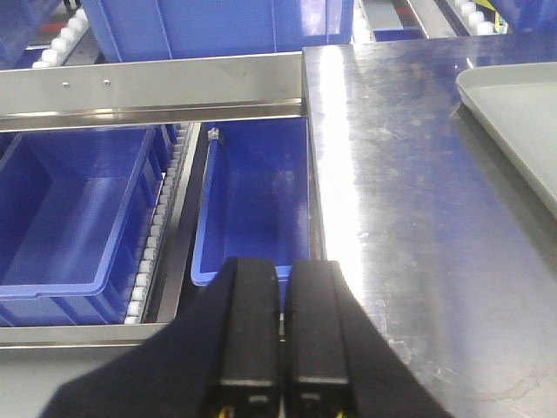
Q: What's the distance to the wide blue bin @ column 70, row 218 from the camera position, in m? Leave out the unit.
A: 1.055
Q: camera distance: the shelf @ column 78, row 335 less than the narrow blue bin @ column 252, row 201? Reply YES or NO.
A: YES.
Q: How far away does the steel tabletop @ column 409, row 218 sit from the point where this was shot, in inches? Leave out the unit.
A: 10.8
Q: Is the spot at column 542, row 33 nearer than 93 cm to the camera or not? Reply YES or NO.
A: YES.
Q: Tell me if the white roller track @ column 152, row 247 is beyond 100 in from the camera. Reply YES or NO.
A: NO.
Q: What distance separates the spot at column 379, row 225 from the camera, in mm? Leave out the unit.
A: 270
